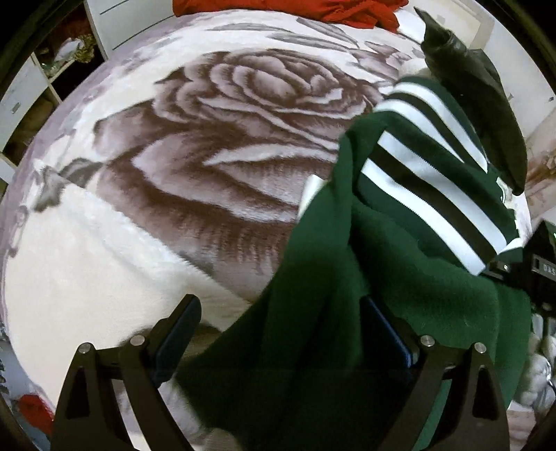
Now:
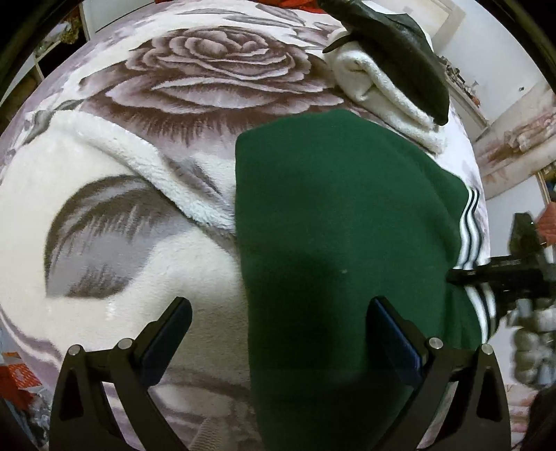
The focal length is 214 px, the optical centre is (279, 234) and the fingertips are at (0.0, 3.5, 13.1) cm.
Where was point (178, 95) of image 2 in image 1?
[249, 181]
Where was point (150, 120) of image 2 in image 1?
[217, 231]
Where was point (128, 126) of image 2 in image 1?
[182, 238]
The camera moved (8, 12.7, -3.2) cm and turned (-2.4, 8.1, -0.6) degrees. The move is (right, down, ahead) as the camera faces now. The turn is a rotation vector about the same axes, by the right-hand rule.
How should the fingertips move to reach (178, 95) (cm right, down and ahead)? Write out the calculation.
Same point in image 1: (249, 181)
Lens distortion: too large to triangulate
Depth ≈ 21.3 cm
Right of the camera ≈ -13.3 cm
Down from the camera ≈ -18.3 cm
Offset = (right, down, depth) − fingertips = (-13.3, -18.3, 21.3) − (0.0, 3.5, 13.1) = (-13.3, -21.8, 8.2) cm
Between the fingers? no
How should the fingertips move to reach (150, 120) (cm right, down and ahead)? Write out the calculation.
Same point in image 1: (217, 231)
Lens distortion: too large to triangulate
Depth ≈ 19.4 cm
Right of the camera ≈ -15.4 cm
Down from the camera ≈ -13.7 cm
Offset = (right, down, depth) − fingertips = (-15.4, -13.7, 19.4) − (0.0, 3.5, 13.1) = (-15.4, -17.2, 6.3) cm
Between the fingers? no
